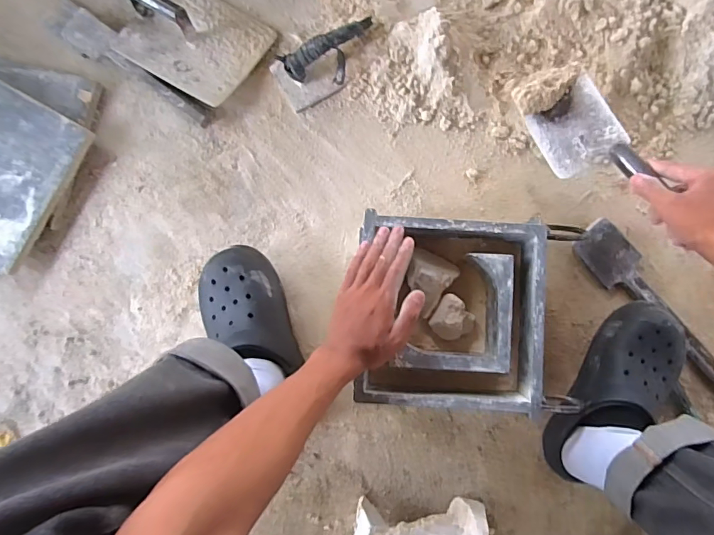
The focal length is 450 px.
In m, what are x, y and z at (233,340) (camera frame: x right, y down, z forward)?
(-0.155, 0.096, 0.610)

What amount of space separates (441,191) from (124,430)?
0.510 metres

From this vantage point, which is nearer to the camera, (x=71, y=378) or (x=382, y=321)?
(x=382, y=321)

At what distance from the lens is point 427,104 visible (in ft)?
2.332

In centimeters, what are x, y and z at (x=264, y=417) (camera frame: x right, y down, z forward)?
(-7.4, 12.4, 38.2)

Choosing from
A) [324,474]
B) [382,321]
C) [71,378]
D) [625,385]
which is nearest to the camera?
[382,321]

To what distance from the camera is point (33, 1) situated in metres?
0.831

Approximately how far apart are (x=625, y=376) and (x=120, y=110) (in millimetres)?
869

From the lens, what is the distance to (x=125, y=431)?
390 millimetres

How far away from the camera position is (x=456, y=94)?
2.261ft

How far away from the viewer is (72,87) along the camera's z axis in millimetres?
796

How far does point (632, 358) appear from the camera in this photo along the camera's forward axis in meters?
0.566

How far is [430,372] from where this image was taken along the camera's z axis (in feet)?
1.956

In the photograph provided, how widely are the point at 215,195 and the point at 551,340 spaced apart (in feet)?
1.864

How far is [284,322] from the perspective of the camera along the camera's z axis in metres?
0.670

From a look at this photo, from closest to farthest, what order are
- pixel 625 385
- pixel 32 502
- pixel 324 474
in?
pixel 32 502
pixel 625 385
pixel 324 474

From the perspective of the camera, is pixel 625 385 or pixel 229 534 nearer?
pixel 229 534

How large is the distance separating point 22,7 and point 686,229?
40.96 inches

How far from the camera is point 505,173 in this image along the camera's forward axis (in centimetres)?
69.4

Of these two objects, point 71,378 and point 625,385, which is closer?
point 625,385

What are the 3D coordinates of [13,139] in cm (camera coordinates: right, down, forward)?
(-52.6, -19.8, 78.5)

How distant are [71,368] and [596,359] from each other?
31.12 inches

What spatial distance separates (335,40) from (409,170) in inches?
8.54
